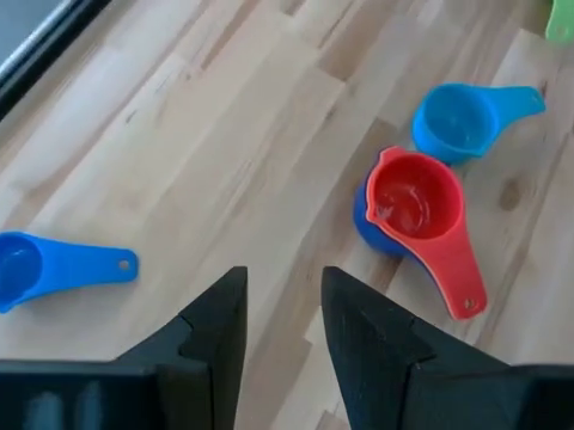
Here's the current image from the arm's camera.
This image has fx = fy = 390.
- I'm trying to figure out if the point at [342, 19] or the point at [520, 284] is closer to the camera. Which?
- The point at [520, 284].
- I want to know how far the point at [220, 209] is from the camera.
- 36.2 cm.
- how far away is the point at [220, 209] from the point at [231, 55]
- 17.4 cm.
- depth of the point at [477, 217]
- 38.7 cm.
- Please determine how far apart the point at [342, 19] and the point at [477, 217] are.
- 25.9 cm.
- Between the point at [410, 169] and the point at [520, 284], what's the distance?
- 15.3 cm.
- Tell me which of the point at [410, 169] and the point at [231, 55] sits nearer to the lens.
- The point at [410, 169].
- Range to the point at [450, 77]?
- 43.3 cm.
